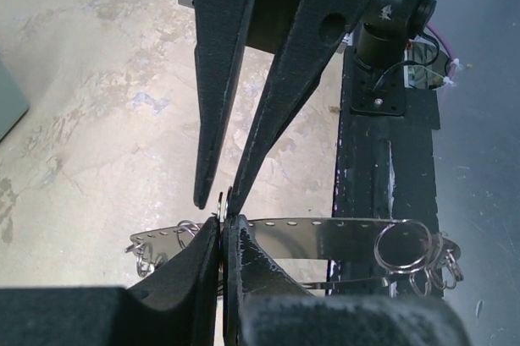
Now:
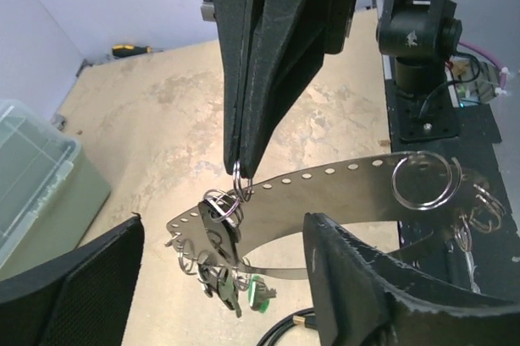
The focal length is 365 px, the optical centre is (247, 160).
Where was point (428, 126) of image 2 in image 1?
[379, 101]
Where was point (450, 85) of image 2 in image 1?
[405, 65]
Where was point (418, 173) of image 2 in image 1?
moved
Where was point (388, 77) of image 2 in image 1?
[349, 43]
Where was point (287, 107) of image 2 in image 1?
moved
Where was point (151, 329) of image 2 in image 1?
[62, 265]
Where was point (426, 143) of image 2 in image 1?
[373, 117]
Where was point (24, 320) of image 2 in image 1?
on the gripper
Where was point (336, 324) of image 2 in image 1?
on the gripper
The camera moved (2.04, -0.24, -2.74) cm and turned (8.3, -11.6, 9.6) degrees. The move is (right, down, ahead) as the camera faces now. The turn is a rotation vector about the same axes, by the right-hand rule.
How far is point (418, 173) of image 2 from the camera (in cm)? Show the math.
In image 1: it moved, so can't triangulate
Depth ~ 15.7 cm
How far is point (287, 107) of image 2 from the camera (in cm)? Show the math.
In image 1: it moved, so can't triangulate
Depth ~ 17.3 cm
